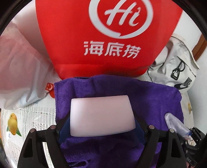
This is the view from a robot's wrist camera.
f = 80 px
- How far away from the viewer does the purple towel at x=148, y=98 sit? In cm, please. Just the number.
= 18.6
- How far is the red paper bag at x=103, y=38 from me, looking through this camera? In cm, please. Just the number.
= 9.6
- Using depth, how far is the purple towel at x=148, y=98 from the point at x=98, y=121? In cm, please. Just the number.
= 16.2
- How much farther into the scene does the point at x=65, y=82 lie than the point at x=97, y=113? In cm, please. Just the number.
= 3.8
- Which of the point at x=129, y=73 or the point at x=77, y=49 is the shorter distance from the camera?
= point at x=77, y=49
